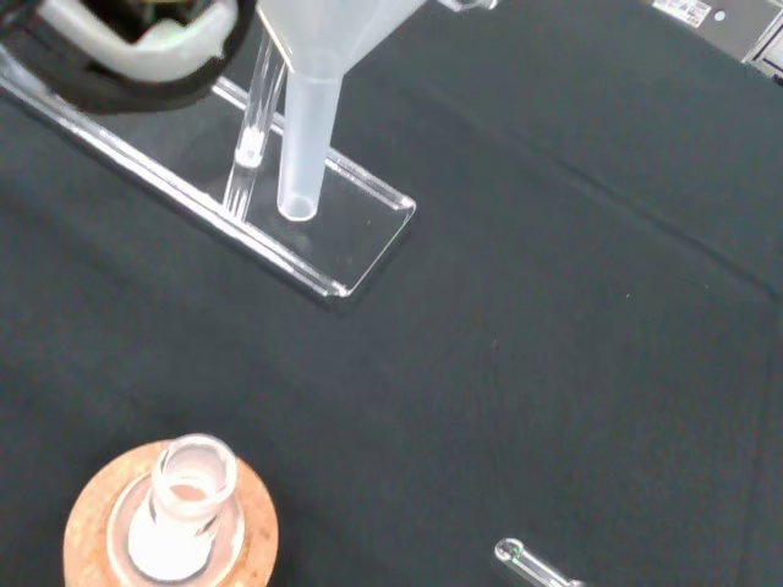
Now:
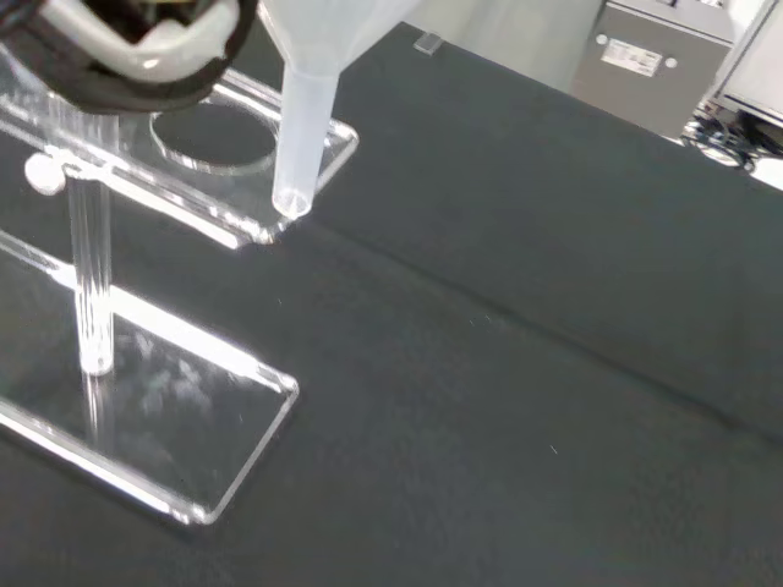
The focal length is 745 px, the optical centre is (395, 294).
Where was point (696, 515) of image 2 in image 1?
[748, 364]
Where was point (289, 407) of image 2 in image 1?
[407, 221]
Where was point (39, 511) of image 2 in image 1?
[207, 264]
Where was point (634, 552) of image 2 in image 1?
[695, 381]
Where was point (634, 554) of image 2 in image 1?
[695, 383]
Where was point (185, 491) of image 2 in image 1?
[325, 269]
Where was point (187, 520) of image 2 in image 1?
[326, 292]
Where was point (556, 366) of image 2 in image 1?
[634, 229]
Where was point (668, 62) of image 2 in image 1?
[717, 15]
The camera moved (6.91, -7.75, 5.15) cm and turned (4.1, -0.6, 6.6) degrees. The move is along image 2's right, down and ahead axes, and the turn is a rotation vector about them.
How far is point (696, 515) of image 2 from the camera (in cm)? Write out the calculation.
Match in image 1: (748, 364)
Lens distortion: small
With the camera's turn undone = (748, 364) rotated by (-4.1, 0.6, -6.6) degrees = (769, 376)
Shift in y = 376 - 515 = -139 px
Pixels from centre = 376 - 294 = 82 px
Depth = (focal length * move down - pixels from centre * move ahead) / shift = (745 * (-7.75) - 82 * 5.15) / (-139) = (-5773.75 - 422.3) / (-139) = -6196.05 / (-139) = 44.6 cm
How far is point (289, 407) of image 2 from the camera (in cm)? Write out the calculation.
Match in image 1: (407, 221)
Lens distortion: small
With the camera's turn undone = (407, 221) rotated by (-4.1, 0.6, -6.6) degrees = (409, 273)
Shift in y = 273 - 407 = -134 px
Pixels from centre = 273 - 294 = -21 px
Depth = (focal length * move down - pixels from centre * move ahead) / shift = (745 * (-7.75) - (-21) * 5.15) / (-134) = (-5773.75 - (-108.15)) / (-134) = -5665.6 / (-134) = 42.3 cm
